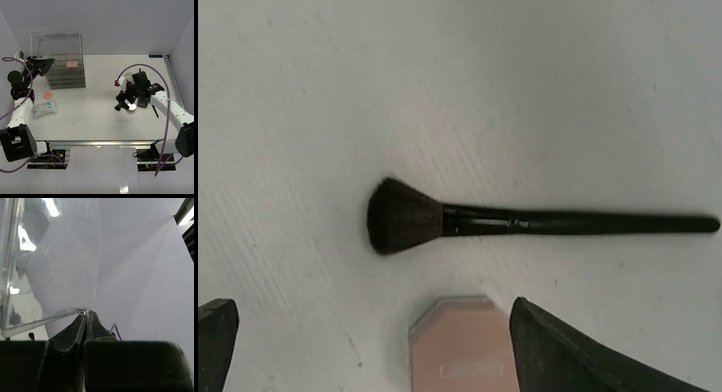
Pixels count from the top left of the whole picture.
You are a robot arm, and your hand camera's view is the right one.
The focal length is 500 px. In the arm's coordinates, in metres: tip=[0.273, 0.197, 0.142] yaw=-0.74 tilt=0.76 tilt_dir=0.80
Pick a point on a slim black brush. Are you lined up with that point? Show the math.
Slim black brush: pixel (533, 219)
Going straight down, the gripper lands at: (376, 258)
Error right in the image ~ 0.085 m
Error up in the image ~ 0.023 m
Image right, in the arm's axes = (cos(yaw), sin(yaw)) = (cos(-0.74), sin(-0.74)) = (0.738, -0.674)
Image up, in the arm's axes = (-sin(yaw), cos(yaw)) = (0.674, 0.738)
Move = error right * image right + error up * image up = 0.085 * (0.738, -0.674) + 0.023 * (0.674, 0.738) = (0.078, -0.040) m
New position = tip + move = (0.273, 0.197) + (0.078, -0.040) = (0.351, 0.157) m
Length of the move = sqrt(0.078**2 + (-0.040)**2) = 0.088 m
Lined up (within 0.02 m)? 0.088 >= 0.02, so no
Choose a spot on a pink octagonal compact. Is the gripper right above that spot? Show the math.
Pink octagonal compact: pixel (463, 357)
Going straight down, the gripper lands at: (376, 258)
Error right in the image ~ 0.046 m
Error up in the image ~ -0.047 m
Image right, in the arm's axes = (cos(yaw), sin(yaw)) = (cos(-0.74), sin(-0.74)) = (0.738, -0.674)
Image up, in the arm's axes = (-sin(yaw), cos(yaw)) = (0.674, 0.738)
Move = error right * image right + error up * image up = 0.046 * (0.738, -0.674) + (-0.047) * (0.674, 0.738) = (0.002, -0.066) m
New position = tip + move = (0.273, 0.197) + (0.002, -0.066) = (0.275, 0.131) m
Length of the move = sqrt(0.002**2 + (-0.066)**2) = 0.066 m
Lined up (within 0.02 m)? 0.066 >= 0.02, so no
